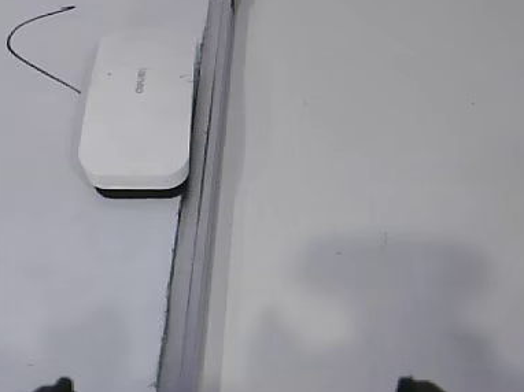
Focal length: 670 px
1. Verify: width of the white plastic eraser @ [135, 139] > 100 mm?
no
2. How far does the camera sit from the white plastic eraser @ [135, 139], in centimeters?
approximately 37.0 cm
